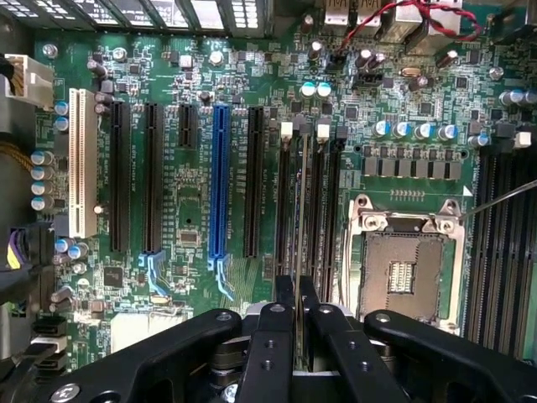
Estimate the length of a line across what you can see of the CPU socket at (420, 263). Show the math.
True size ≈ 6.3 cm
Edge pixels: (363, 261), (461, 266)
Apparent size = sqrt((461 - 363)^2 + (266 - 261)^2) = 98 px
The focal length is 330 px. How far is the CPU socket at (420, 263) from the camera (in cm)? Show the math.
Depth = focal length * true size / apparent size = 330 * 6.3 / 98 = 21.2 cm
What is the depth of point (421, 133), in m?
0.195
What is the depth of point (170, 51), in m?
0.198
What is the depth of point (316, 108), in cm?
20.0
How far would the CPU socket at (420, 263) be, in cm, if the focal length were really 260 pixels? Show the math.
Depth = focal length * true size / apparent size = 260 * 6.3 / 98 = 16.7 cm
